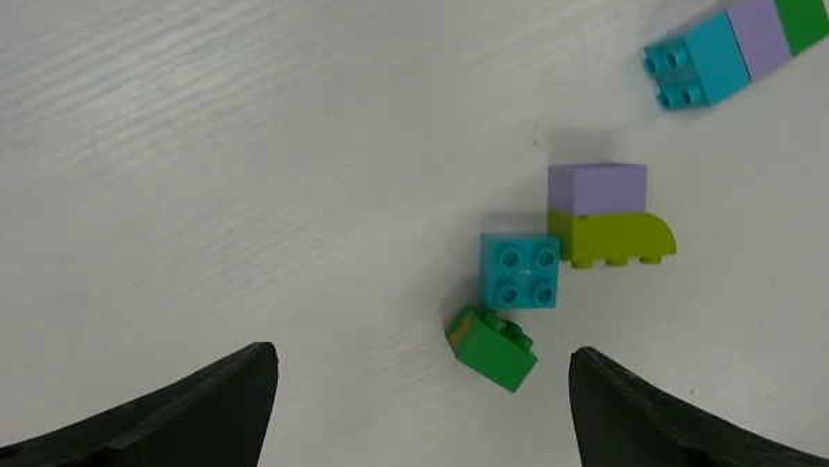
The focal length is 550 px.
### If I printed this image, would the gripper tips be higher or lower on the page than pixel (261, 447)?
In the image, the gripper tips appear higher than pixel (261, 447).

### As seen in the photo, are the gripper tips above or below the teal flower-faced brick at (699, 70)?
In the photo, the gripper tips are below the teal flower-faced brick at (699, 70).

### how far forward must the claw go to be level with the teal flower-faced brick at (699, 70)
Only counting the approach direction, the teal flower-faced brick at (699, 70) is forward of the fingertip plane by 12.2 centimetres.

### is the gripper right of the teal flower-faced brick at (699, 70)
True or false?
False.

